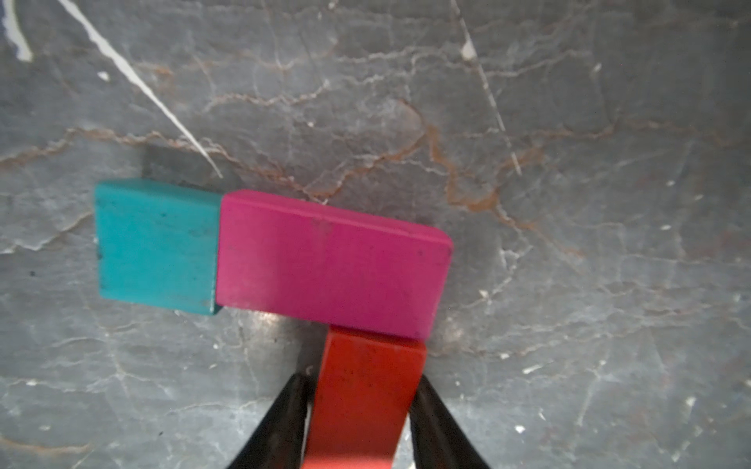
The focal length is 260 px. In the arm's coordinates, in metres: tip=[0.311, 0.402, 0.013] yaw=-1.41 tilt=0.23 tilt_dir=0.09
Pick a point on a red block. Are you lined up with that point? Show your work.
Red block: at (366, 390)
Going straight down, the gripper lands at: (365, 385)
Offset right in the image ≈ 0.000 m
Offset up in the image ≈ 0.011 m
Image right, in the arm's axes = (cos(yaw), sin(yaw)) = (cos(-1.41), sin(-1.41)) = (0.160, -0.987)
Image up, in the arm's axes = (-sin(yaw), cos(yaw)) = (0.987, 0.160)
Move = offset right · image right + offset up · image up = 0.000 · (0.160, -0.987) + 0.011 · (0.987, 0.160) = (0.011, 0.002) m
Target = tip + move = (0.311, 0.402) + (0.011, 0.002) = (0.322, 0.404) m
Distance to move = √(0.011² + 0.002²) = 0.011 m
Lined up (within 0.02 m)? 0.011 < 0.02, so yes
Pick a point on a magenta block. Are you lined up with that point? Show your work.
Magenta block: at (329, 263)
Going straight down, the gripper lands at: (365, 385)
Offset right in the image ≈ -0.010 m
Offset up in the image ≈ 0.048 m
Image right, in the arm's axes = (cos(yaw), sin(yaw)) = (cos(-1.41), sin(-1.41)) = (0.160, -0.987)
Image up, in the arm's axes = (-sin(yaw), cos(yaw)) = (0.987, 0.160)
Move = offset right · image right + offset up · image up = -0.010 · (0.160, -0.987) + 0.048 · (0.987, 0.160) = (0.046, 0.018) m
Target = tip + move = (0.311, 0.402) + (0.046, 0.018) = (0.357, 0.420) m
Distance to move = √(0.046² + 0.018²) = 0.049 m
Lined up (within 0.02 m)? 0.049 ≥ 0.02, so no
